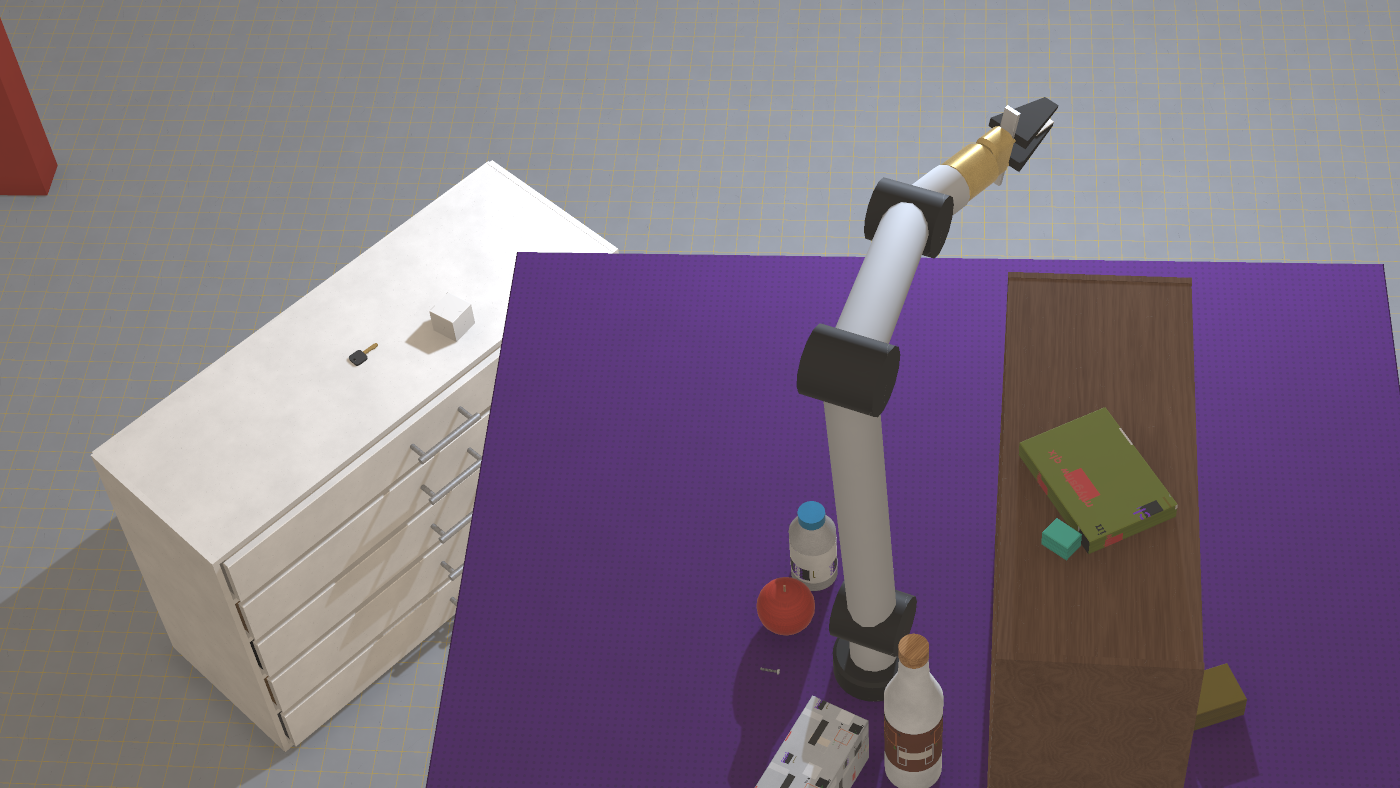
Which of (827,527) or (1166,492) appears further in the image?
(827,527)

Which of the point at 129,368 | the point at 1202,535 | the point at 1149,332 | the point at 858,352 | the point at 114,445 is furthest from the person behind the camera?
the point at 129,368

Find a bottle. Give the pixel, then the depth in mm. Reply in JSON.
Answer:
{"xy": [913, 718], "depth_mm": 2408}

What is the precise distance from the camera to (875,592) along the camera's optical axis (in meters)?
2.443

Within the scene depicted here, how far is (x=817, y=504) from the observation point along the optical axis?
261.9 centimetres

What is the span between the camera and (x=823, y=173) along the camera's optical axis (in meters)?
4.249

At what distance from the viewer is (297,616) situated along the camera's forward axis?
3386 millimetres

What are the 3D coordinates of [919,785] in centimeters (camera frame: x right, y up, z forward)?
(22.9, -40.8, 250.9)

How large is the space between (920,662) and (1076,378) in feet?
1.059

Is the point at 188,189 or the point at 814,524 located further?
the point at 188,189

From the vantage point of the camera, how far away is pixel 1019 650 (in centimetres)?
207.9

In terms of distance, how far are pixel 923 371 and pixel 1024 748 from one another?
77.2cm

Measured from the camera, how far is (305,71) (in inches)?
177.33

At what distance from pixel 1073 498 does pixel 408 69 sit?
2.592 m

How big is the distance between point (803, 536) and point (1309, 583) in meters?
0.561

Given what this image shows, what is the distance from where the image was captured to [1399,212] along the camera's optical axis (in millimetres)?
4101

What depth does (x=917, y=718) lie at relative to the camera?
7.900 feet

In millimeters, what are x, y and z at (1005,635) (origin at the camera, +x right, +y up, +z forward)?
(265, -210, 2090)

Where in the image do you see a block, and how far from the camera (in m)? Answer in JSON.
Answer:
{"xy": [1219, 697], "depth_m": 2.528}
